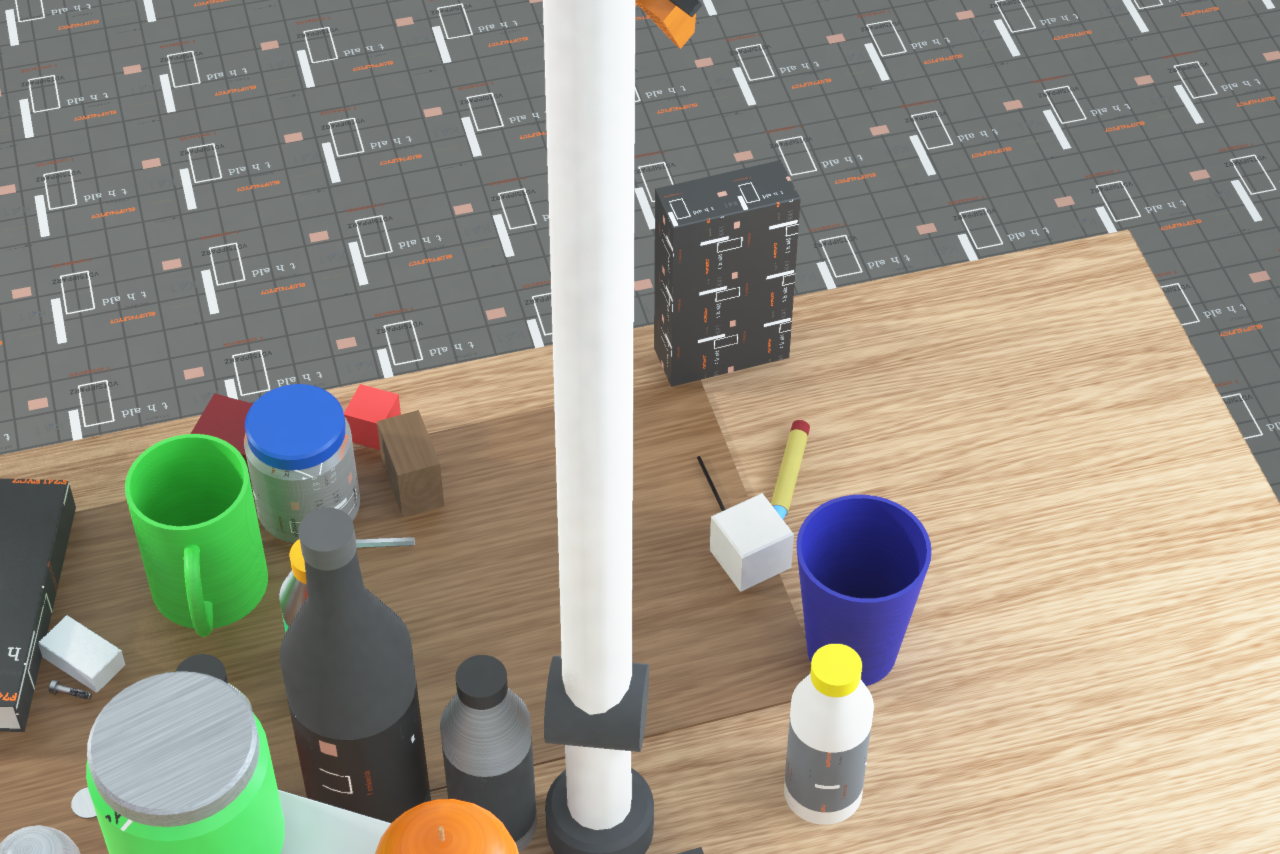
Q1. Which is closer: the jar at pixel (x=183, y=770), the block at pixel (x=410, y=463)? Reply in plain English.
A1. Looks like the jar.

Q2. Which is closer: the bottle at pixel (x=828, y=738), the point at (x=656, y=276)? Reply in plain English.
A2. Looks like the bottle at pixel (x=828, y=738).

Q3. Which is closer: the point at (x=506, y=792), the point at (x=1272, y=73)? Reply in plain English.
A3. Looks like the point at (x=506, y=792).

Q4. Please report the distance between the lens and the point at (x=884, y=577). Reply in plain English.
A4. It's roughly 1.62 metres from the lens.

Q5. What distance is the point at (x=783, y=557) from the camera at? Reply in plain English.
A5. I'd estimate 1.67 metres.

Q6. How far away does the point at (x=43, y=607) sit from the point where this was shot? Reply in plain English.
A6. Somewhere near 1.64 metres.

